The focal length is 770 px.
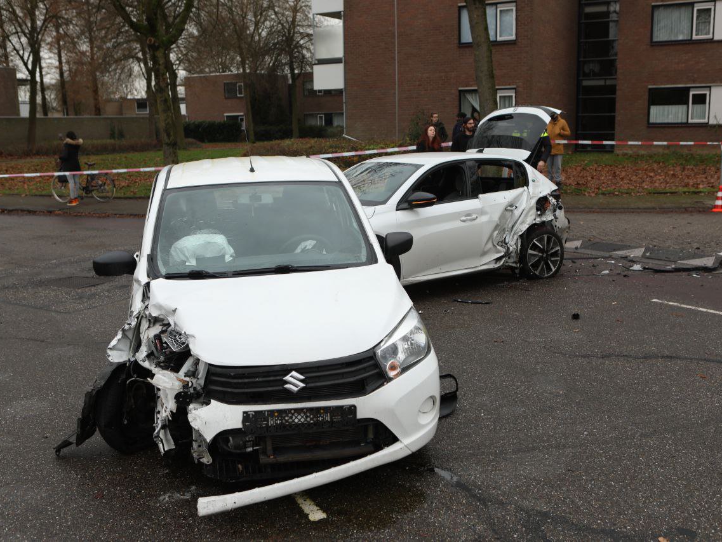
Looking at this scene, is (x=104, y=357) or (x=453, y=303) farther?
(x=453, y=303)

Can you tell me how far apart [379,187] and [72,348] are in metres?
3.83

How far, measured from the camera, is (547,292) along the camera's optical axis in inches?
354

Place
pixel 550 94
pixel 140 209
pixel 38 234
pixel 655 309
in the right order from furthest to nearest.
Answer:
1. pixel 550 94
2. pixel 140 209
3. pixel 38 234
4. pixel 655 309

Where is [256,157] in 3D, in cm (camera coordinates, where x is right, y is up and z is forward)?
(-87, 94, 635)

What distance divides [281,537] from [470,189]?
6108 millimetres

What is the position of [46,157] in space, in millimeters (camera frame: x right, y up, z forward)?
(-15511, 5578, 37762)

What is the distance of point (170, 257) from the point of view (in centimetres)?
490

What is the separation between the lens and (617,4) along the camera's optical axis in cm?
3115

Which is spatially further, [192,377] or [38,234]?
[38,234]

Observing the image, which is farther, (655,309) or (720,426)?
(655,309)

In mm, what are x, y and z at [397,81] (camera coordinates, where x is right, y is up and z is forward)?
(1498, 7693, 31127)

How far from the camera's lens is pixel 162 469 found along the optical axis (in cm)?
448

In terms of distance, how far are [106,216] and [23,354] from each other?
433 inches

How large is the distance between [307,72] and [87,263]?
4531 cm

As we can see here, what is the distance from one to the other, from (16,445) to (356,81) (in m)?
28.9

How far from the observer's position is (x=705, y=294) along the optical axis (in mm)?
8747

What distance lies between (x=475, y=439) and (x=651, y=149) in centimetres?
2801

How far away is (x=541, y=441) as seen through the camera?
475cm

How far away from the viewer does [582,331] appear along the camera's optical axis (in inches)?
287

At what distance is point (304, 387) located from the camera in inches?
147

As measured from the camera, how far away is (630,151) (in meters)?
30.1

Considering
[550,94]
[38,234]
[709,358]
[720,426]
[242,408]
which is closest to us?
[242,408]
